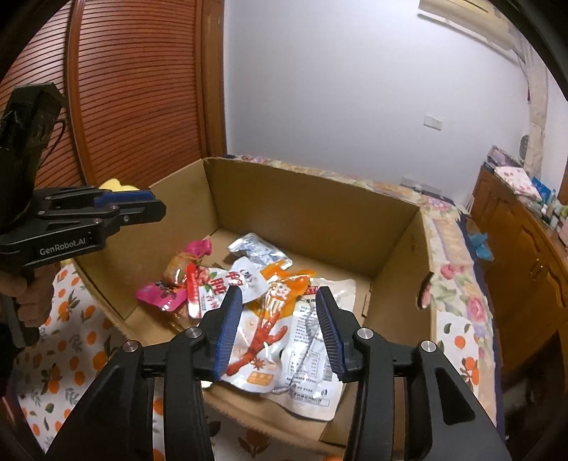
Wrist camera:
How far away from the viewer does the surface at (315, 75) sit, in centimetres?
The surface at (315, 75) sits about 146.2 cm away.
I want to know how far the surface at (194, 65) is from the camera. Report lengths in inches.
Around 32.2 in.
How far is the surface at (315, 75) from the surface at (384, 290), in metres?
Around 1.891 m.
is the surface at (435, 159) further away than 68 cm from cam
yes
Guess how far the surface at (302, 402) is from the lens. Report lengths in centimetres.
15.0 cm or so.
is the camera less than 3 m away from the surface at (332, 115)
yes
